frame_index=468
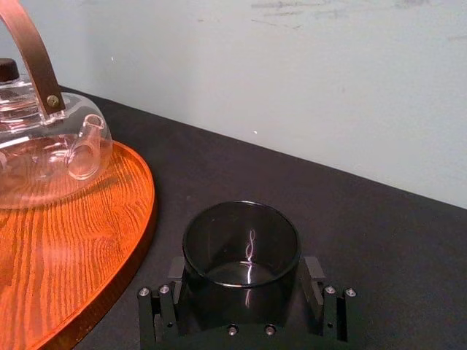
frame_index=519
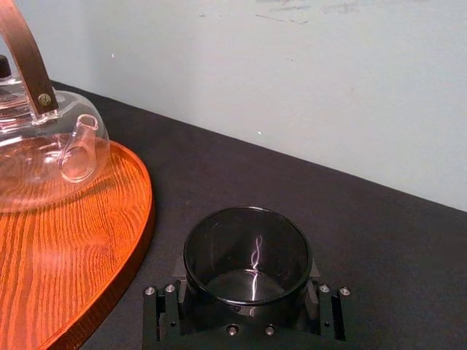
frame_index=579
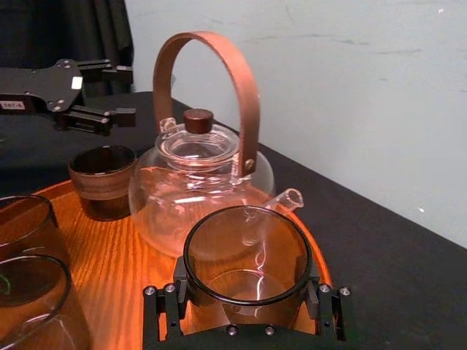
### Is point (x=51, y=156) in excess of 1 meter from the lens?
No

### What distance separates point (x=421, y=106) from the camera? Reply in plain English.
0.302 meters, roughly.

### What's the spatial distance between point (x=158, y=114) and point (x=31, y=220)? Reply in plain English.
Approximately 0.154 meters.

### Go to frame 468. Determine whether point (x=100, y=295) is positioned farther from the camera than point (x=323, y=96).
No

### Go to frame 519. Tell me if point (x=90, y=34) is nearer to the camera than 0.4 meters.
No

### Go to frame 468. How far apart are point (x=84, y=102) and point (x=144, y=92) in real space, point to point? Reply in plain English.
roughly 0.193 meters

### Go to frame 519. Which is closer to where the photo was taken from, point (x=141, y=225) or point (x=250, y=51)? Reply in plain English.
Point (x=141, y=225) is nearer the lens.

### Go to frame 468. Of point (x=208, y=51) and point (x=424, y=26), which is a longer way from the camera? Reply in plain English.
Point (x=208, y=51) is the farther one.

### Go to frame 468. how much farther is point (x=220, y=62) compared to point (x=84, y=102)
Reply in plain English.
Point (x=220, y=62) is 0.065 meters farther back.

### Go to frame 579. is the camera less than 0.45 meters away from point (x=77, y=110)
Yes

